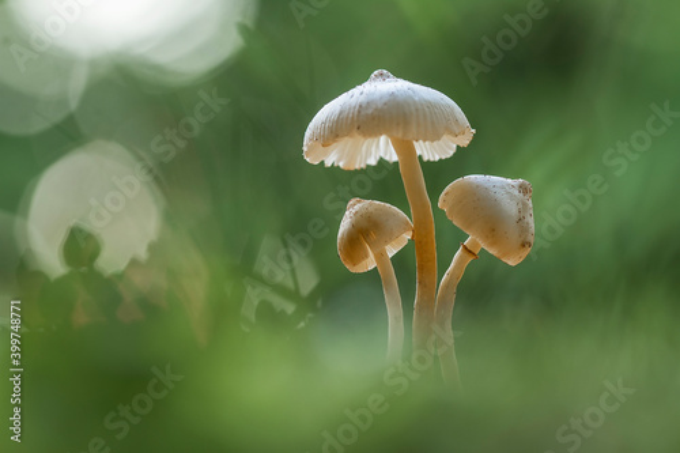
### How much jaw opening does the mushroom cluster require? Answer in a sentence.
The real-world width of the mushroom cluster is close to 3.6 centimetres.

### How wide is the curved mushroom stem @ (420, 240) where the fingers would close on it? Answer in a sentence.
Edge to edge, the curved mushroom stem @ (420, 240) spans 0.4 centimetres.

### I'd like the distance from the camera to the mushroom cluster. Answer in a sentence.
In camera coordinates, the mushroom cluster has a depth of 15.8 centimetres.

